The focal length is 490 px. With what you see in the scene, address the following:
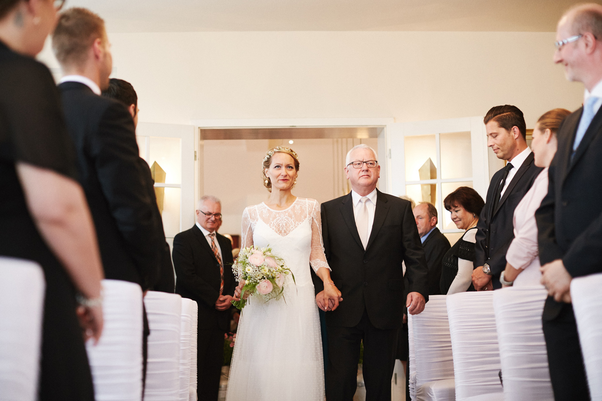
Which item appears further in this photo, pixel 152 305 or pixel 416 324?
pixel 416 324

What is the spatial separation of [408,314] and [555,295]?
1.55 meters

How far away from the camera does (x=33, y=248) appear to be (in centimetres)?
101

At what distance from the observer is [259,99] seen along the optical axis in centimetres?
560

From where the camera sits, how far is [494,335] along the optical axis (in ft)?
7.71

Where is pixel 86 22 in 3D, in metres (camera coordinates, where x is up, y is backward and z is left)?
(0.58, -1.60, 0.70)

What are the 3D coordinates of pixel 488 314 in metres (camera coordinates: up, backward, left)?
(-0.55, -2.37, -0.90)

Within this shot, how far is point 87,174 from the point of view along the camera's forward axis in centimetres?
151

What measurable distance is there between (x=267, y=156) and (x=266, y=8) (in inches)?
84.6

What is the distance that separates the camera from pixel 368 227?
336 cm

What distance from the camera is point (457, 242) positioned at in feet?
12.4

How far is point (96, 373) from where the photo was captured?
125 cm

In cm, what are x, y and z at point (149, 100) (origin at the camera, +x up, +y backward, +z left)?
(113, -556, 171)

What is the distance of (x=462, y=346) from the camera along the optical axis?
91.0 inches

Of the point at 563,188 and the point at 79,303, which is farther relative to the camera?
the point at 563,188

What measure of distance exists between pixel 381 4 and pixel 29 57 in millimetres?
4654

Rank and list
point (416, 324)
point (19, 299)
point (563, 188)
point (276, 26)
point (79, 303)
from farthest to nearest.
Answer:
1. point (276, 26)
2. point (416, 324)
3. point (563, 188)
4. point (79, 303)
5. point (19, 299)

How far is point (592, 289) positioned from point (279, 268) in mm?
2125

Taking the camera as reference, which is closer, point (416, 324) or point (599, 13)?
point (599, 13)

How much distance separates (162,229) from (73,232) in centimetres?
100

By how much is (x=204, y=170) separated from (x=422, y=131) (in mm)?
6695

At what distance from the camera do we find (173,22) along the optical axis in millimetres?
5434

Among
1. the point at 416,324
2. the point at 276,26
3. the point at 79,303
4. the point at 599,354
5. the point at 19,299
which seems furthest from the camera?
the point at 276,26
